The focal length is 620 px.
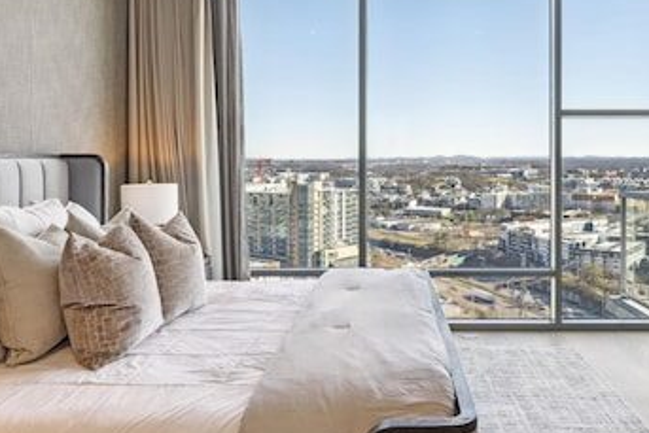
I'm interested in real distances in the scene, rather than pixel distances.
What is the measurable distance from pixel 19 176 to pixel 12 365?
3.83ft

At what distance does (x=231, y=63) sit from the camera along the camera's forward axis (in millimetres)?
4106

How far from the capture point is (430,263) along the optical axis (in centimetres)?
439

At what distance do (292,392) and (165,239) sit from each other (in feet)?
3.61

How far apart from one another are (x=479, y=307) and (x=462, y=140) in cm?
118

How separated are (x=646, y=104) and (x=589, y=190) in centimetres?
70

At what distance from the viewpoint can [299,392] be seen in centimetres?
154

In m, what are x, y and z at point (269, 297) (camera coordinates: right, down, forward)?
(-0.22, 0.34, 2.73)

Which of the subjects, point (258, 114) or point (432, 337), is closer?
point (432, 337)

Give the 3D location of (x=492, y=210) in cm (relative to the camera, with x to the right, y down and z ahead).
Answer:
(120, -4, 430)

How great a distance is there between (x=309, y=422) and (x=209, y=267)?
109 inches

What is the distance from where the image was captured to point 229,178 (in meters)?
4.17

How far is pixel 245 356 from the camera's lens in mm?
1953

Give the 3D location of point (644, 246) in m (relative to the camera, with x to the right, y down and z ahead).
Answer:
(2.24, 0.21, 4.18)

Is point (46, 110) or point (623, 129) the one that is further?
point (623, 129)

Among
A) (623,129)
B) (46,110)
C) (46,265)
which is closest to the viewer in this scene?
(46,265)

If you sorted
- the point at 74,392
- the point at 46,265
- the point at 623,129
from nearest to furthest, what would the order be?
the point at 74,392 → the point at 46,265 → the point at 623,129

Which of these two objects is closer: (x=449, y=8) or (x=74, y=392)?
(x=74, y=392)

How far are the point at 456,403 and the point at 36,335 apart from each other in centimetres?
124

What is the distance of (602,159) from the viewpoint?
4.13 metres

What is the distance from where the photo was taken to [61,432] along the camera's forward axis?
59.6 inches

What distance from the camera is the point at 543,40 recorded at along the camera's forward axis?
4.11m

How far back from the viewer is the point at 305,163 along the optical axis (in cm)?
434
